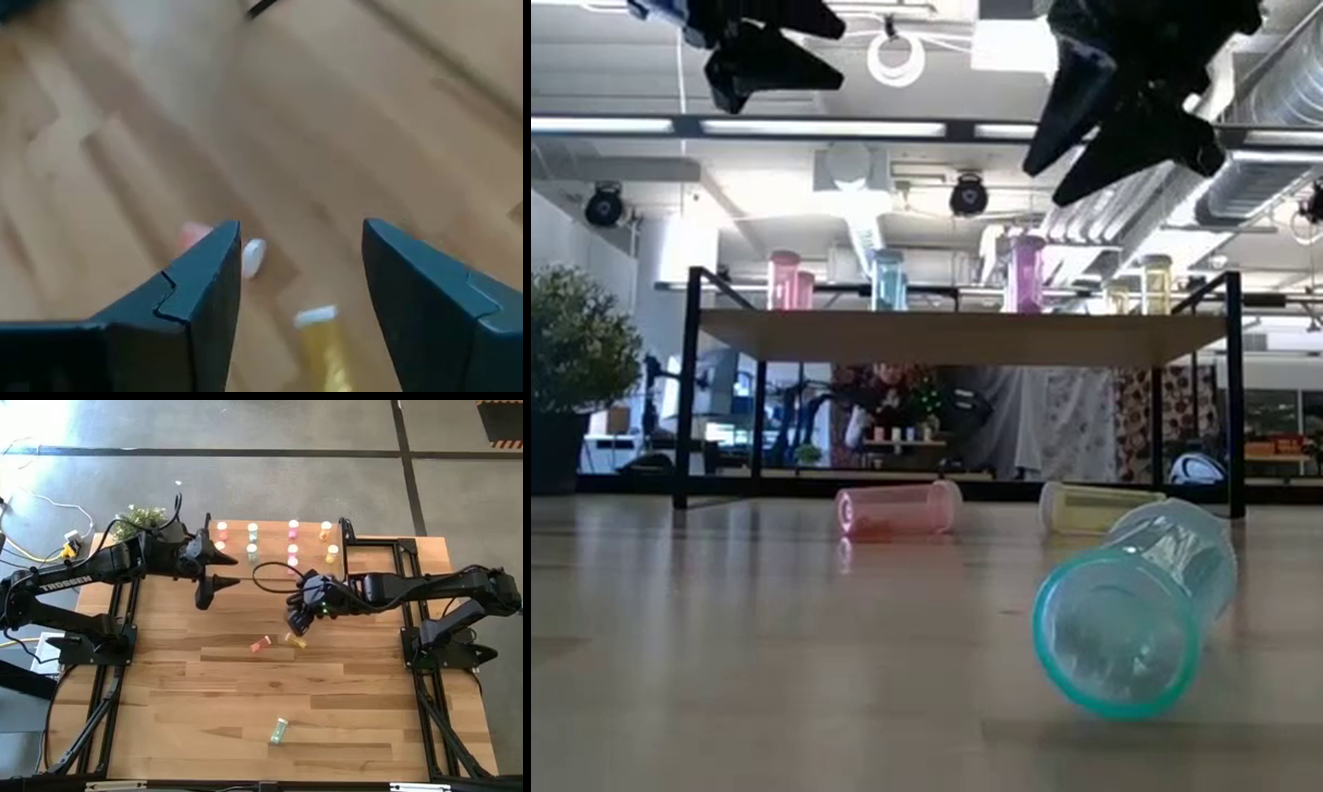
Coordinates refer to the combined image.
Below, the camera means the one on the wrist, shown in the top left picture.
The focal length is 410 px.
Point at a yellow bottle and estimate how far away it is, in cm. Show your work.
Location: (323, 341)
Endpoints: (303, 356), (344, 347)
Apparent span = √((344 − 303)² + (356 − 347)²) = 42 px
True span ≈ 2.9 cm
Distance = focal length × true span ÷ apparent span = 410 × 2.9 ÷ 42 = 28.3 cm
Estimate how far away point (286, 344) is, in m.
0.28
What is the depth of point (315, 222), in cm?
31.2
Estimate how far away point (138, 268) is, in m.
0.33
